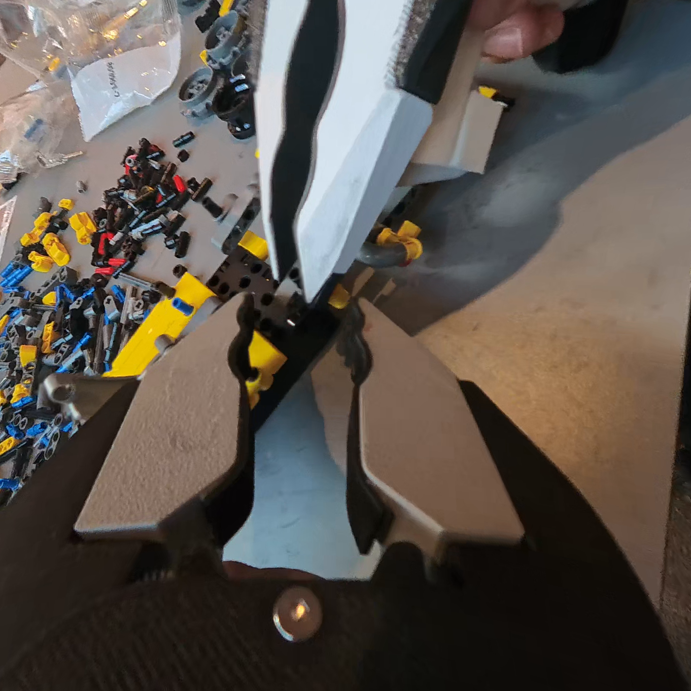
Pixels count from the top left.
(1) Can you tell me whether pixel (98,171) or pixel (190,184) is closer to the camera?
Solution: pixel (190,184)
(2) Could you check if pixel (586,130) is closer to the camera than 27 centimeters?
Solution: yes
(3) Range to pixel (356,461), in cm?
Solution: about 8 centimeters
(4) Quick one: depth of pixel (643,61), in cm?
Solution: about 16 centimeters
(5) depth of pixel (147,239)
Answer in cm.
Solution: about 24 centimeters
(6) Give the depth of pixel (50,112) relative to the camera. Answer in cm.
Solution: about 32 centimeters
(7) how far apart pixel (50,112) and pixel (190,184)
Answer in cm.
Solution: about 22 centimeters
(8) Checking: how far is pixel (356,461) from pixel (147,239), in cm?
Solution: about 23 centimeters
